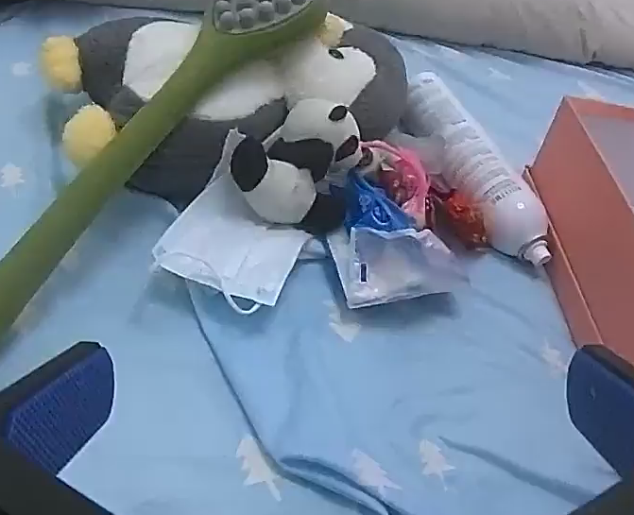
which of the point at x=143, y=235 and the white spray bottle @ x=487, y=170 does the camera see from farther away The white spray bottle @ x=487, y=170
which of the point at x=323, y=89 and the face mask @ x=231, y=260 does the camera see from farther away The point at x=323, y=89
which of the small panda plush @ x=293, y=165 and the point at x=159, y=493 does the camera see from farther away The small panda plush @ x=293, y=165
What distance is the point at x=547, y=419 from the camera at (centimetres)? About 50.4 cm
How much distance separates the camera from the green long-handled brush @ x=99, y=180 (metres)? About 0.477 m
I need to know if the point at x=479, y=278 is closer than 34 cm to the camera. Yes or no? No
